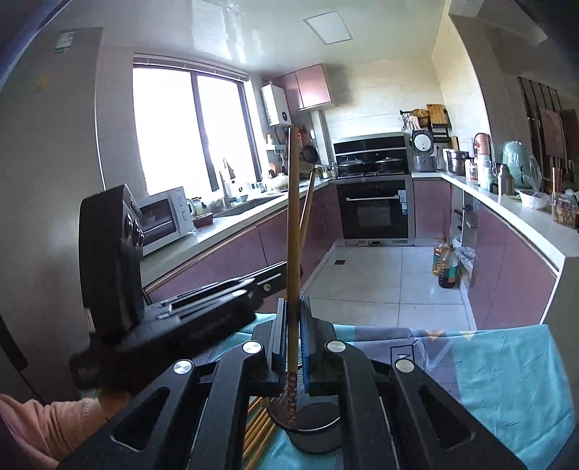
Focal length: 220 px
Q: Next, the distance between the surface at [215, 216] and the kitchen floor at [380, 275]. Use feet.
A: 5
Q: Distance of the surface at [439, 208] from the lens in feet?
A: 6
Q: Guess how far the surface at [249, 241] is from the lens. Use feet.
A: 4
